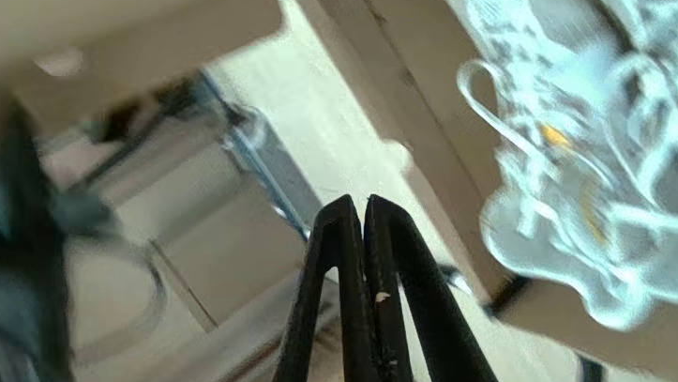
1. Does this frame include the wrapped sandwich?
No
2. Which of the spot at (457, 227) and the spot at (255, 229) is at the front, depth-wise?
Of the spot at (457, 227) and the spot at (255, 229), the one in front from the camera's view is the spot at (457, 227).
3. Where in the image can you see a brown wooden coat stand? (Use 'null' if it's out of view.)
null
